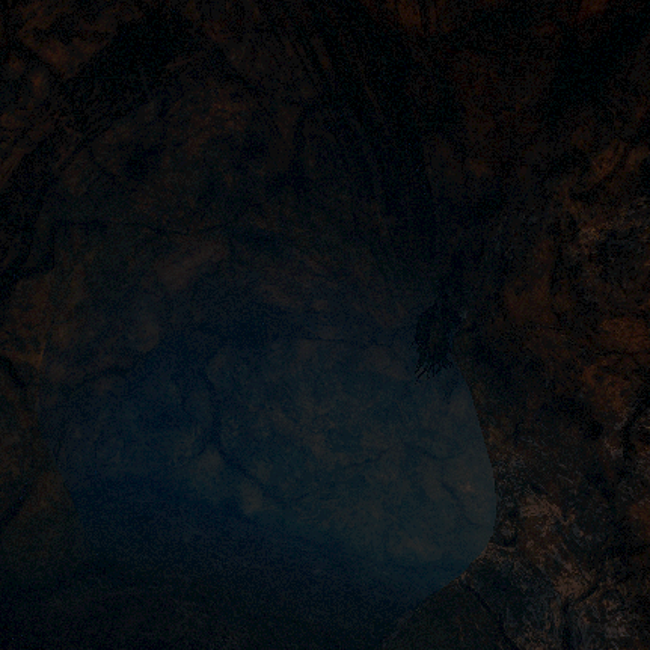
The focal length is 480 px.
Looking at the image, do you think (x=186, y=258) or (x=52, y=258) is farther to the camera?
(x=186, y=258)

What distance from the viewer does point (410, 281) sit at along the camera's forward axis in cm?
778

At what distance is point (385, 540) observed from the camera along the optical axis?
9.68 m

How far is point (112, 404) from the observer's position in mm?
8685

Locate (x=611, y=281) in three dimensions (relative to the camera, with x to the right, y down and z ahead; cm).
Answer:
(200, -30, 320)

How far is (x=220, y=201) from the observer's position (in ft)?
20.4

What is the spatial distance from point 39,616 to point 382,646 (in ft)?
10.0

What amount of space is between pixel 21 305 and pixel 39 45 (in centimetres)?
209

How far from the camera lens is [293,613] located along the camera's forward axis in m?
5.16

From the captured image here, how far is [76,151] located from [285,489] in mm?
7408

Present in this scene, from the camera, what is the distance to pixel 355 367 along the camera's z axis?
1040cm

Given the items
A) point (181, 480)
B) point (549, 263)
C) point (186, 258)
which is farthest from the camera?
point (181, 480)

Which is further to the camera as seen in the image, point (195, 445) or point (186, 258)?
point (195, 445)

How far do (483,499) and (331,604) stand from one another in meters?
5.98

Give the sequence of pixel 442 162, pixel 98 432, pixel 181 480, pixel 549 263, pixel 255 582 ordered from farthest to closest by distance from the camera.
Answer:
pixel 181 480, pixel 98 432, pixel 255 582, pixel 442 162, pixel 549 263

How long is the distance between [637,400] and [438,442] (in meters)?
7.92

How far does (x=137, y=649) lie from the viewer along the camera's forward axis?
3750 millimetres

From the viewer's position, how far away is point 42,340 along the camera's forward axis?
4955mm

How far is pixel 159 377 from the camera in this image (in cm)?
1018

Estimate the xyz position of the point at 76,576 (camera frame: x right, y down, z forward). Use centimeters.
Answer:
(-232, 239, 463)

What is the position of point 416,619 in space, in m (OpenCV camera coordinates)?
(0.97, 3.11, 4.72)

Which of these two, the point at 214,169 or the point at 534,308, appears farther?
the point at 214,169

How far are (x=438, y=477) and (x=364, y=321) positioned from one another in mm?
4007
